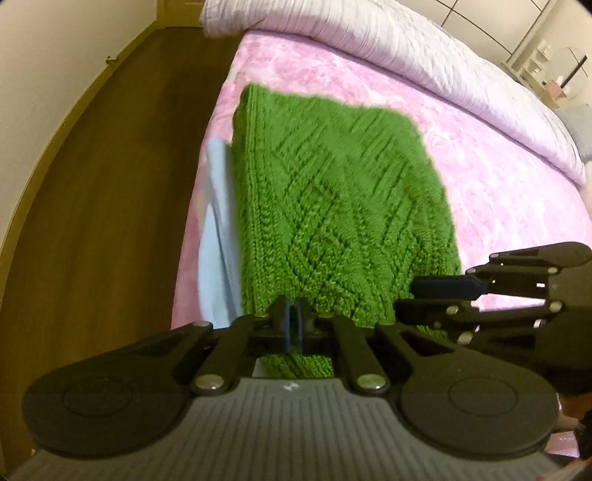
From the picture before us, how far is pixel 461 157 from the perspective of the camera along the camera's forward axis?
527mm

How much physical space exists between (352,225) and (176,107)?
3.591 ft

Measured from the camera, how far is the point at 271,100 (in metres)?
0.216

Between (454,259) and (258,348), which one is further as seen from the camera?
(454,259)

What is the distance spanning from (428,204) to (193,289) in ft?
0.793

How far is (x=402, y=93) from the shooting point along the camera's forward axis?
569 mm

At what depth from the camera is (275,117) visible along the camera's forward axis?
0.209m

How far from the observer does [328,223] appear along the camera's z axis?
18.5 centimetres

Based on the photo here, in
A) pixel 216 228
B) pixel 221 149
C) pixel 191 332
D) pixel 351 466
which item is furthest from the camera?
pixel 221 149

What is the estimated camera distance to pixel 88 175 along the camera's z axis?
0.795 m

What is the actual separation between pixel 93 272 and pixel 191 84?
2.957 feet

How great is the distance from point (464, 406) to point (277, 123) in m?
0.215

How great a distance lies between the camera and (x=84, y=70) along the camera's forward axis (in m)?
0.767

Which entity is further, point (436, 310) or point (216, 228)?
point (216, 228)

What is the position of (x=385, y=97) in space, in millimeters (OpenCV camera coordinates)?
(210, -308, 527)

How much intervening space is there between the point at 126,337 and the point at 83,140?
802 millimetres

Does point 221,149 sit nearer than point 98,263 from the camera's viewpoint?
Yes

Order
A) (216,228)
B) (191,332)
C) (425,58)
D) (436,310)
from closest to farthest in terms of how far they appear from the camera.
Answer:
(191,332) → (436,310) → (216,228) → (425,58)

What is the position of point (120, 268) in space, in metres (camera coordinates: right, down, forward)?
(-0.511, 0.093, 0.718)

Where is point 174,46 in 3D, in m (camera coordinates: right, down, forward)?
(-0.647, -1.067, 1.169)

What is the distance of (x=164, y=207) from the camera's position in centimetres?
82.6

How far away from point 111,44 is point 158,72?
1.017ft

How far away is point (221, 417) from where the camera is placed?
1.88 inches
